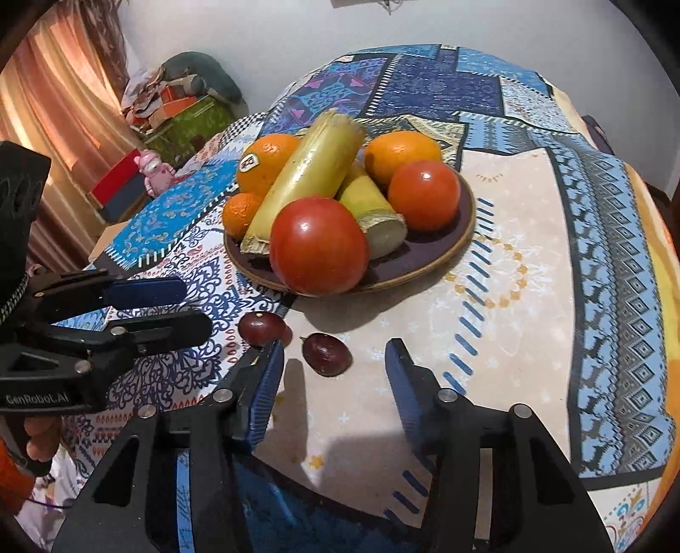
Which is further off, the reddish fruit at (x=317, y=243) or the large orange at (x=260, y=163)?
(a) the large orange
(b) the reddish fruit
(a)

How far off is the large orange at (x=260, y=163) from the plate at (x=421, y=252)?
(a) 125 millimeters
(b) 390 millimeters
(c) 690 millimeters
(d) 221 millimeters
(a)

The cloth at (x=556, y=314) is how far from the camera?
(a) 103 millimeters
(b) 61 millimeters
(a)

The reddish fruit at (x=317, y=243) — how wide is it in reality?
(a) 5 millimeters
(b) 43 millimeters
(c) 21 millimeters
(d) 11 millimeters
(b)

